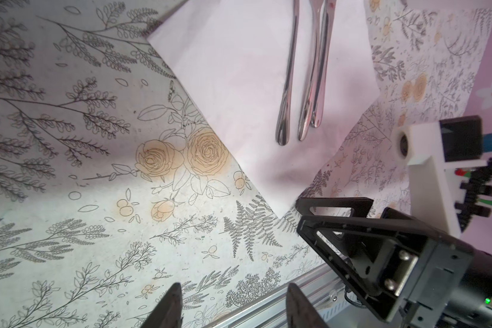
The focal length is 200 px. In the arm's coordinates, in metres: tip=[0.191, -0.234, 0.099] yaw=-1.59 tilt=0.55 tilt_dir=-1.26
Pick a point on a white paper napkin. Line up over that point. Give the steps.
White paper napkin: pixel (222, 42)
Where the gripper would land: (178, 213)
Gap right in the picture: about 0.040 m
Gap up in the picture: about 0.122 m
Picture right, in the arm's axes = (cos(yaw), sin(yaw)) = (cos(-1.59), sin(-1.59)) = (-0.019, -1.000)
Picture up, in the arm's axes = (-sin(yaw), cos(yaw)) = (1.000, -0.019)
Move = gap right * picture right + gap up * picture up = 0.040 * (-0.019, -1.000) + 0.122 * (1.000, -0.019) = (0.121, -0.042) m
Goal = tip + move = (0.191, -0.234) + (0.121, -0.042) = (0.312, -0.276) m
Length of the move = sqrt(0.121^2 + (-0.042)^2) = 0.128 m
Already lined up (within 0.02 m)? 0.128 >= 0.02, so no
